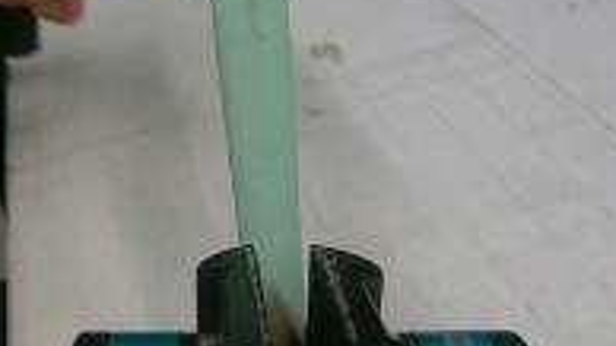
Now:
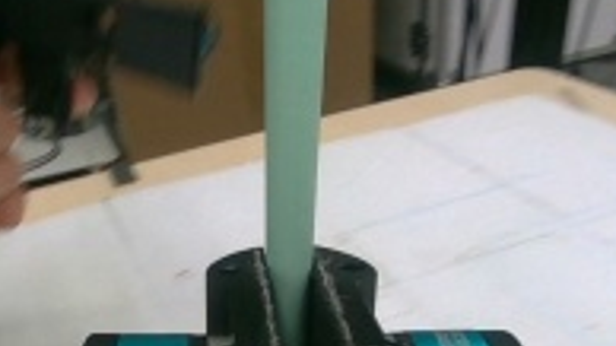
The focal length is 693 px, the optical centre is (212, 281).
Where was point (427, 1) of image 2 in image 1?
out of view
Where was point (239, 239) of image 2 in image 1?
out of view
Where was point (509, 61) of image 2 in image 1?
out of view
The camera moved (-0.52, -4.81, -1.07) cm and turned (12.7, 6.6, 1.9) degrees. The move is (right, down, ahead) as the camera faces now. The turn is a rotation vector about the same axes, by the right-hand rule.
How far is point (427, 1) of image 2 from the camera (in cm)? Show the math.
Same point in image 1: out of view, so can't triangulate
Estimated depth ≈ 205.4 cm
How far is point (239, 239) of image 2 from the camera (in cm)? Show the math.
Same point in image 1: out of view, so can't triangulate
Estimated depth ≈ 45.1 cm
